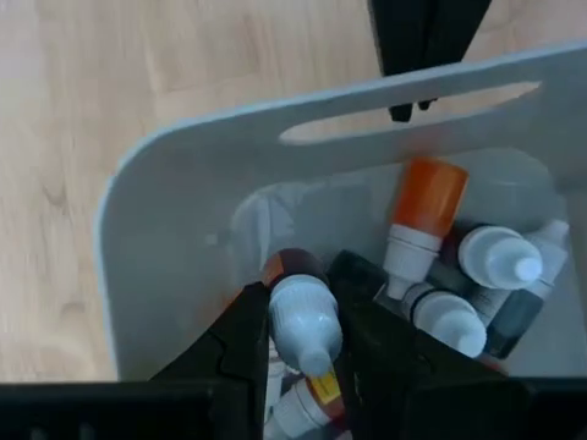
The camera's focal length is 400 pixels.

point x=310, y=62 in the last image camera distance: 15.4 centimeters
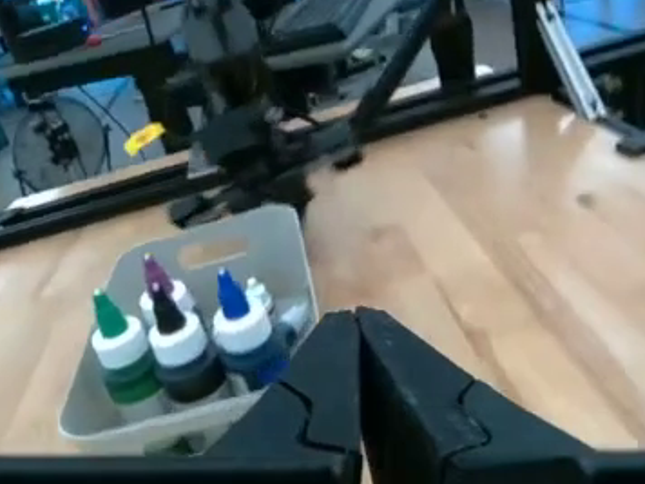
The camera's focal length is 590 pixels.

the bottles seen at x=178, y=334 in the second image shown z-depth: 29.6 centimeters
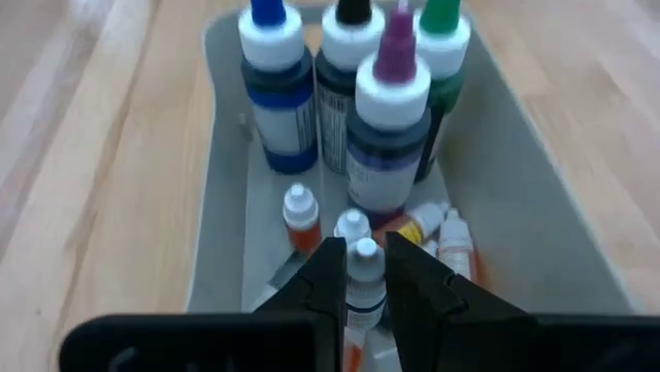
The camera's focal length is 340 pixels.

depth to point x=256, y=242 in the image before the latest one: 45.1 centimeters
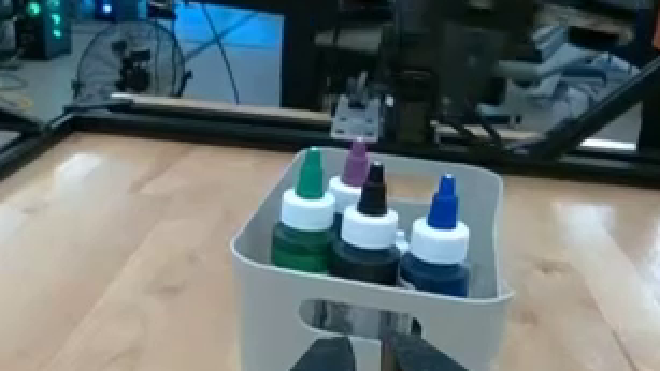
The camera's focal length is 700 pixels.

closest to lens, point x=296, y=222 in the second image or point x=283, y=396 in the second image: Point x=283, y=396 in the second image
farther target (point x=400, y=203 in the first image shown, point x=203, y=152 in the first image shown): Point x=400, y=203 in the first image shown
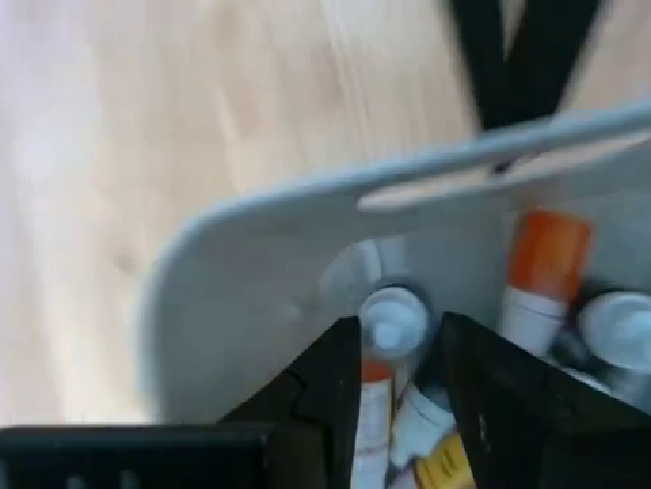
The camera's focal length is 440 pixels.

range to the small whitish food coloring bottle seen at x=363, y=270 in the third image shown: 9.8 centimeters
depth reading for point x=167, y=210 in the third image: 20.8 centimeters
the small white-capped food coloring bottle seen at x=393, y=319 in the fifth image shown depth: 12.1 centimeters
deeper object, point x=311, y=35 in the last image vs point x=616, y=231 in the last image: Point x=311, y=35 in the last image
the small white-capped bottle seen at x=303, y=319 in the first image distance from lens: 8.0 centimeters
